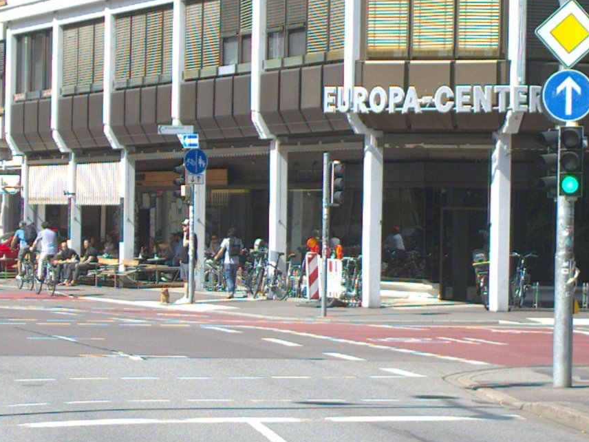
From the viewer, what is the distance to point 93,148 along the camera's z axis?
6690 centimetres

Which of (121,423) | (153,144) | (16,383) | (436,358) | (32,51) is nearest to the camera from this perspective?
(121,423)

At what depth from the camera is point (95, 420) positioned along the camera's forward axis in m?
21.1

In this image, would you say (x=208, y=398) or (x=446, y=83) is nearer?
(x=208, y=398)

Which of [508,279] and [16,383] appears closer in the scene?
[16,383]

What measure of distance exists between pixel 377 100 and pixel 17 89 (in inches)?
981

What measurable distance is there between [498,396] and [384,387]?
4.81ft

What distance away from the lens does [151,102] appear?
6180 centimetres

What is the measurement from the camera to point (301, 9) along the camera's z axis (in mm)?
53973

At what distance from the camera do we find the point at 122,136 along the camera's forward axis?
210ft

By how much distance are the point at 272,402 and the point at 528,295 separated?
26.3 meters

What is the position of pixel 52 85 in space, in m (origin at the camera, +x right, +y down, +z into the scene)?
(-7.12, -3.98, 69.38)

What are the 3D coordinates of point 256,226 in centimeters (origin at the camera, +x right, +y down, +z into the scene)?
(-104, 16, 6427)

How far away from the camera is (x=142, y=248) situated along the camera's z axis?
230ft

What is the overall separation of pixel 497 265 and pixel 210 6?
1248 cm

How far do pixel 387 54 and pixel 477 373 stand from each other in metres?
20.6

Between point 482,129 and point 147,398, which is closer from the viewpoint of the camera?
point 147,398

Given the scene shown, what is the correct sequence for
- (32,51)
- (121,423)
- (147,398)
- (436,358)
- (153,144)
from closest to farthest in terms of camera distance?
(121,423), (147,398), (436,358), (153,144), (32,51)

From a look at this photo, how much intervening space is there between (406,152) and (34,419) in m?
30.1

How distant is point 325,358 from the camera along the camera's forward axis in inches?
1244

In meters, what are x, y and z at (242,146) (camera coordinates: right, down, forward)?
(-1.28, -1.80, 57.91)

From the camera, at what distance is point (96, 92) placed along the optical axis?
6578 centimetres

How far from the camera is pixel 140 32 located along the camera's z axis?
63.2 meters
